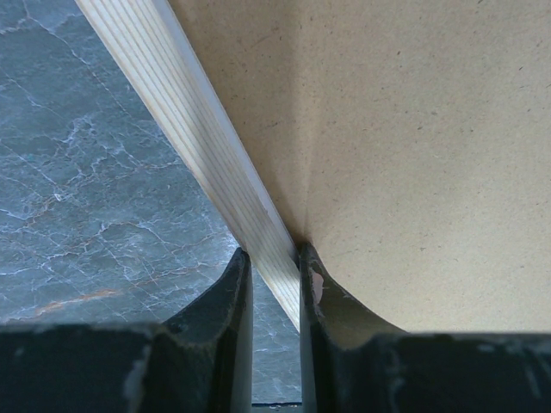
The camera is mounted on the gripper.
[request] Can you tell me whether the surface at 55,309 or the surface at 46,210 is closer to the camera?
[reply] surface at 46,210
[request] What depth does the camera see the surface at 51,58 at? Measure in cm.
[reply] 10.5
[request] Distance from the surface at 360,156 to the surface at 51,58? Measure in cm.
[reply] 9.8
